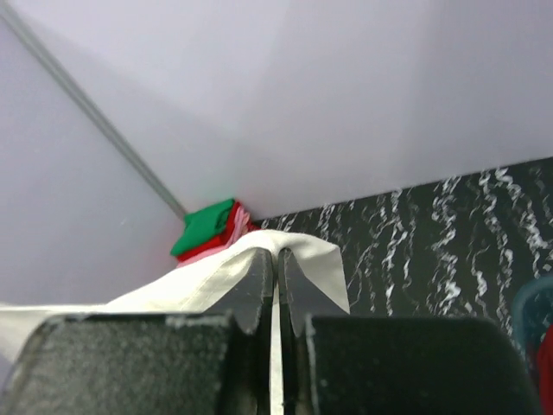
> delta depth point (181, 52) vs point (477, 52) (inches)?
6.4 inches
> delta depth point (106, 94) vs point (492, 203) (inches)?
8.9 inches
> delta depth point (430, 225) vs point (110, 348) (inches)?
30.7 inches
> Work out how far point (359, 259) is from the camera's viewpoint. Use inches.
33.2 inches
